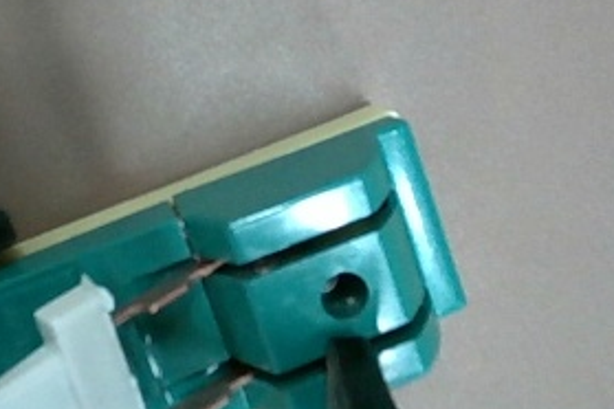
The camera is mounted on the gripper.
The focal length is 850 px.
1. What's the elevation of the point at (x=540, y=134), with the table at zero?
~0.0 centimetres
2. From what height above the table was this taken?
~19.5 centimetres
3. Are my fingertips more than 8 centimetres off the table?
no
